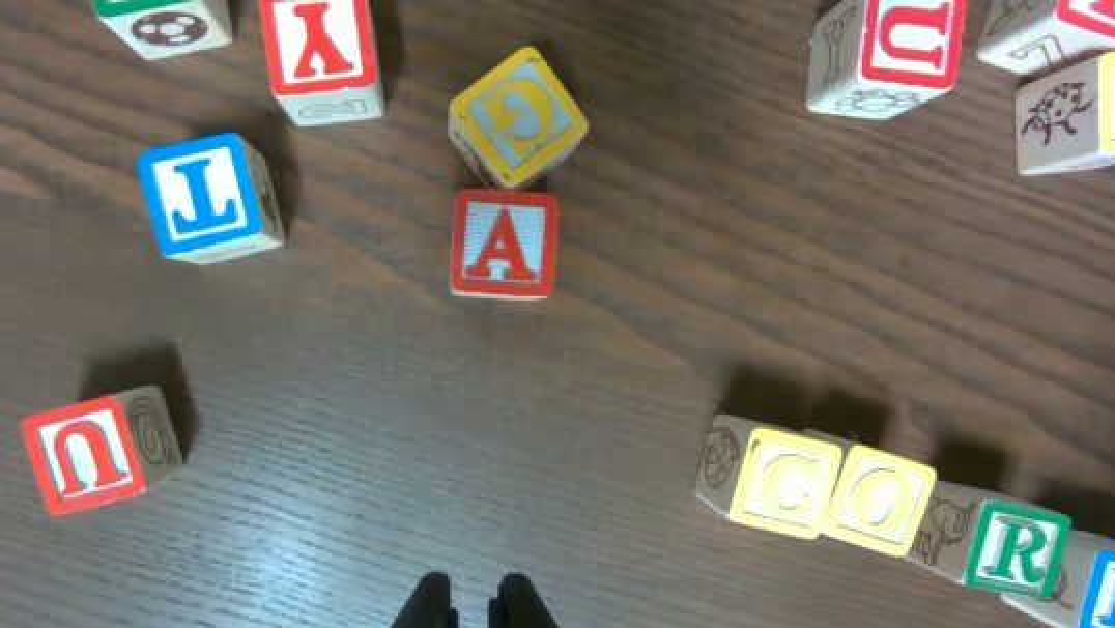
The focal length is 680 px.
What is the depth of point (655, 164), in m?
0.225
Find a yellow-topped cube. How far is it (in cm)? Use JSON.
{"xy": [517, 117], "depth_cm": 19.3}
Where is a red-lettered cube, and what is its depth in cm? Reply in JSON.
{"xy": [102, 444], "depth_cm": 19.5}
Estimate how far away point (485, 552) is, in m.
0.234
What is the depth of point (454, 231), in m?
0.194
